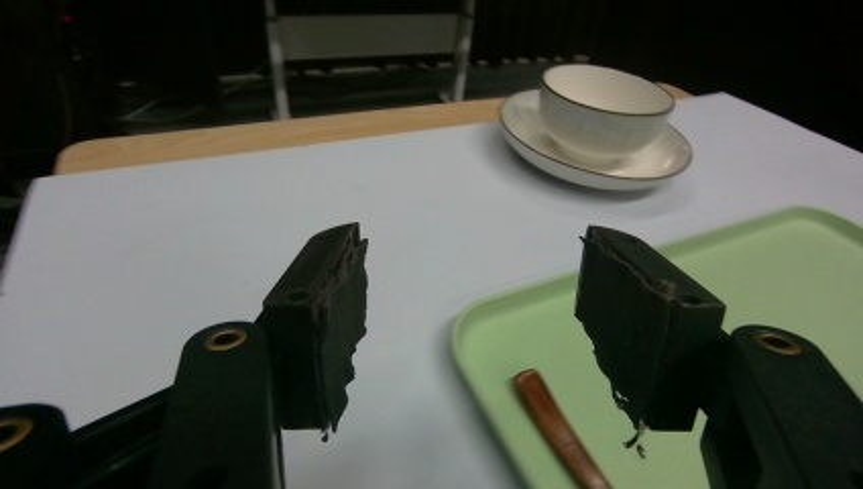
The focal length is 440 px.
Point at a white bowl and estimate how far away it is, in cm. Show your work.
Location: (601, 123)
Endpoints: (540, 113), (670, 113)
Apparent size = 670 - 540 = 130 px
Physical size ≈ 10.4 cm
Distance from the camera = focal length * physical size / apparent size = 440 * 10.4 / 130 = 35.2 cm
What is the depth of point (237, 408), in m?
0.056
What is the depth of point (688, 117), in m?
0.553
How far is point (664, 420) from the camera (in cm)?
7.9
